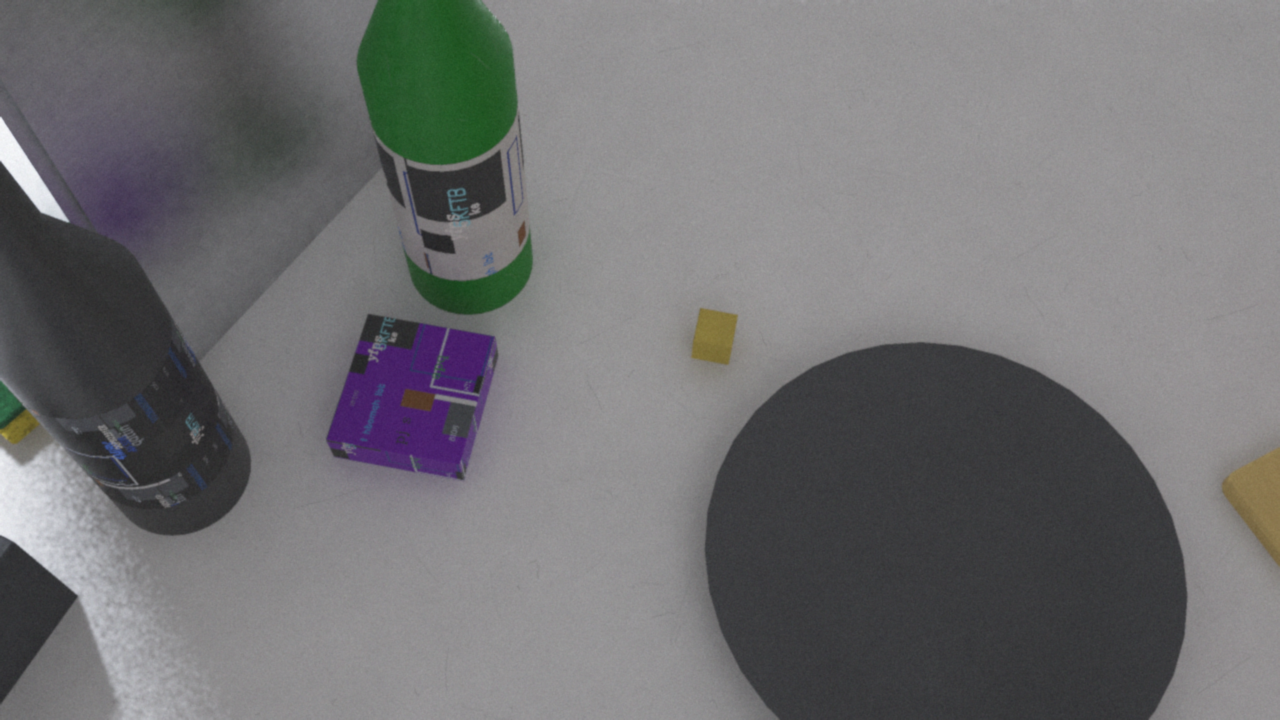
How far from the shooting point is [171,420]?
616 mm

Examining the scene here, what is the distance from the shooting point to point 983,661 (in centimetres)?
68.2

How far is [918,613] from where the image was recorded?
693 mm

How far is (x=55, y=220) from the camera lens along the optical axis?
529 mm

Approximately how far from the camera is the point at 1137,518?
2.313 ft

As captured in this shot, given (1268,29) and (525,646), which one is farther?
(1268,29)

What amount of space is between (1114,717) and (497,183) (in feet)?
1.36

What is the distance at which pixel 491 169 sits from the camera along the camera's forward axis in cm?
66.3

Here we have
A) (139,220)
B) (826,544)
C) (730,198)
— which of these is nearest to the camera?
(139,220)

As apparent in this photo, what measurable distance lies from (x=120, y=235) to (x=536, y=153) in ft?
0.92

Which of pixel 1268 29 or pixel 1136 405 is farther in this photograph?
pixel 1268 29

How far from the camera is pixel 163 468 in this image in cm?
63.9

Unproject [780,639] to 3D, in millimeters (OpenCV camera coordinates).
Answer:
(73, 146, 676)

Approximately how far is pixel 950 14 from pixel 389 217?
1.345ft

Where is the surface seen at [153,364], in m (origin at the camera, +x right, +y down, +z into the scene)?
(-0.218, 0.002, 0.581)

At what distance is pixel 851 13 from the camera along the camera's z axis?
89.5 centimetres

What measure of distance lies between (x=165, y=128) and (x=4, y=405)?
0.20 metres
